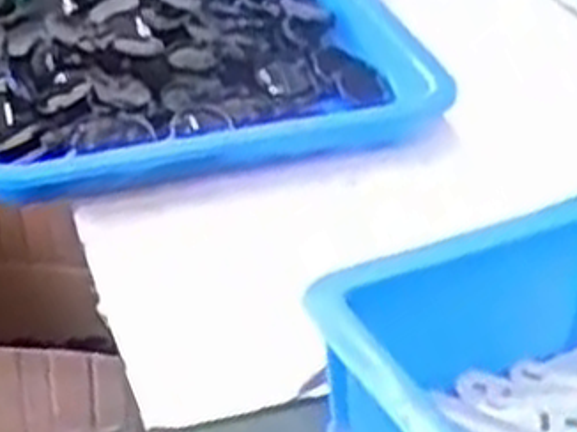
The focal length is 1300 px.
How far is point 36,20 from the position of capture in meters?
0.907

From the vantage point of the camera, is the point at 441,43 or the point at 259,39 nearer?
the point at 259,39

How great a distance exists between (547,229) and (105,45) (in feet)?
1.290

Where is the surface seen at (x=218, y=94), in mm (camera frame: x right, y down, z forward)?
(-46, -79, 849)

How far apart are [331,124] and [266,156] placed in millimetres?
46

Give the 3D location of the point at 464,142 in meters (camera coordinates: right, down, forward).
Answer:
(0.158, -0.066, 1.181)

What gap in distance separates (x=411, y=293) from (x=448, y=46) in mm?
543

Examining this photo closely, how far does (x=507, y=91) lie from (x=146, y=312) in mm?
402

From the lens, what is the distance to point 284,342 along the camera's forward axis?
99.7 centimetres

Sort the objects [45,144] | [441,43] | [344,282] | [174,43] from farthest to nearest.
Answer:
1. [441,43]
2. [174,43]
3. [45,144]
4. [344,282]

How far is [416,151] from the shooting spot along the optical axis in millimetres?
856

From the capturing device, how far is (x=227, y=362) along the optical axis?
0.997 meters

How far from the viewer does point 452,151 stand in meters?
1.193

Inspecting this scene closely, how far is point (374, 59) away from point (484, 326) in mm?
380

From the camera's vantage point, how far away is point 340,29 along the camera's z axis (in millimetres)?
956

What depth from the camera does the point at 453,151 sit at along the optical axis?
1196 mm

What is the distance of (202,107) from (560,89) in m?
0.432

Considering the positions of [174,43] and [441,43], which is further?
[441,43]

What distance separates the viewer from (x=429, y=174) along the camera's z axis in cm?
118.6

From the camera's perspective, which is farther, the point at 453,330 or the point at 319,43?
the point at 319,43

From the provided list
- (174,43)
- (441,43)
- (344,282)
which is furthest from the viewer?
(441,43)

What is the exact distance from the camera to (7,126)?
83.8 centimetres

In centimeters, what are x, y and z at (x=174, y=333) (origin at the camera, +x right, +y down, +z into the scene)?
(-8.5, 8.7, 95.9)
